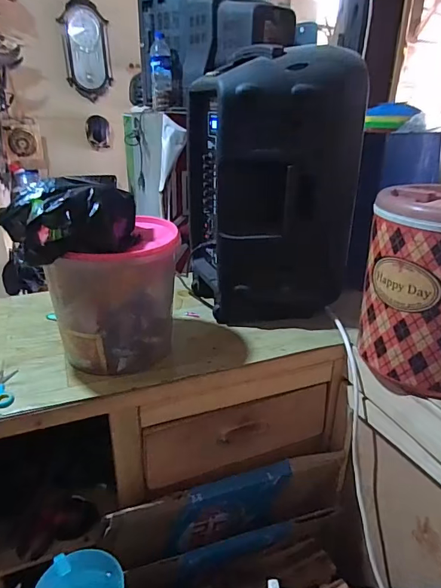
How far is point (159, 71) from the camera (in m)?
1.389
